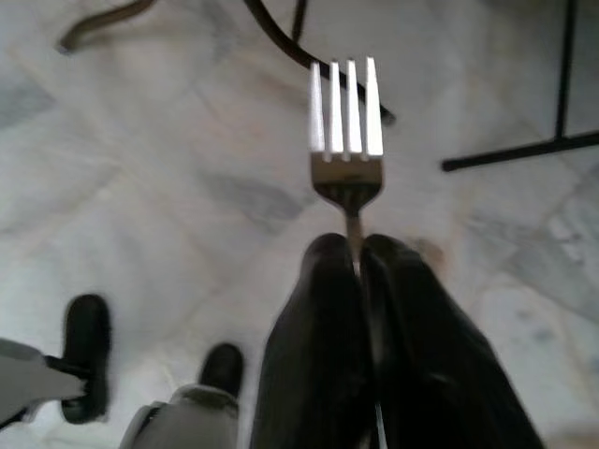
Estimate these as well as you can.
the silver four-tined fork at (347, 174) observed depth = 11.4 centimeters
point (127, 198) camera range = 66.4 centimeters
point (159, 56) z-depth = 75.2 centimeters
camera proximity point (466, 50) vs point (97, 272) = point (97, 272)
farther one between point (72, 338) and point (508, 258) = point (508, 258)
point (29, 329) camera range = 61.6 centimeters
